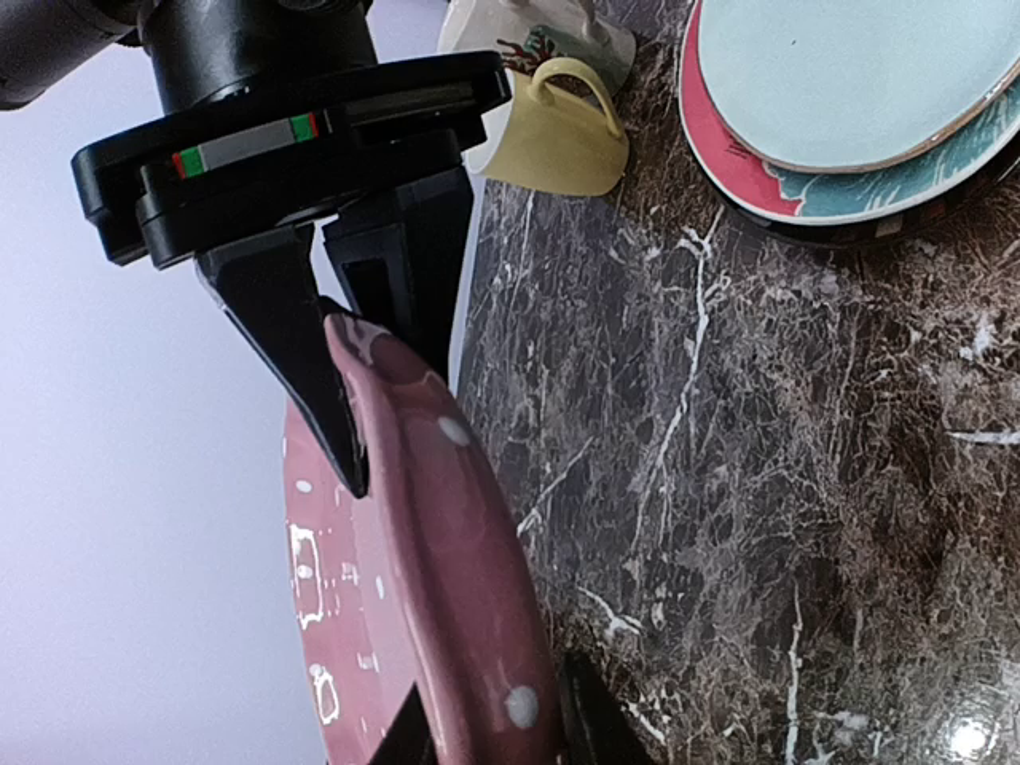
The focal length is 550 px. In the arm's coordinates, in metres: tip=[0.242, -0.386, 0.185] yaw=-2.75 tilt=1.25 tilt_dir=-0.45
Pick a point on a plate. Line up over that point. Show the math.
Plate: pixel (831, 86)
Going straight down, the gripper lands at: (902, 586)
Offset right in the picture: about 0.048 m, ignoring height (the point only appears left of the landing spot because of the viewpoint)
Offset up in the picture: about 0.198 m
Picture right, in the arm's axes = (cos(yaw), sin(yaw)) = (cos(-2.75), sin(-2.75)) = (-0.924, -0.382)
Picture up, in the arm's axes = (-sin(yaw), cos(yaw)) = (0.382, -0.924)
Move = offset right * picture right + offset up * picture up = 0.048 * (-0.924, -0.382) + 0.198 * (0.382, -0.924) = (0.031, -0.201) m
Goal = tip + move = (0.242, -0.386) + (0.031, -0.201) = (0.273, -0.587) m
Length of the move = sqrt(0.031^2 + (-0.201)^2) = 0.203 m
Lined up before the move (within 0.02 m)? 0.203 >= 0.02, so no
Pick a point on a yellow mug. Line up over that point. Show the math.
Yellow mug: pixel (553, 144)
Going straight down, the gripper lands at: (902, 586)
Offset right in the picture: about -0.122 m
Offset up in the picture: about 0.289 m
Picture right, in the arm's axes = (cos(yaw), sin(yaw)) = (cos(-2.75), sin(-2.75)) = (-0.924, -0.382)
Picture up, in the arm's axes = (-sin(yaw), cos(yaw)) = (0.382, -0.924)
Move = offset right * picture right + offset up * picture up = -0.122 * (-0.924, -0.382) + 0.289 * (0.382, -0.924) = (0.223, -0.220) m
Goal = tip + move = (0.242, -0.386) + (0.223, -0.220) = (0.465, -0.606) m
Length of the move = sqrt(0.223^2 + (-0.220)^2) = 0.313 m
Lined up before the move (within 0.02 m)? 0.313 >= 0.02, so no
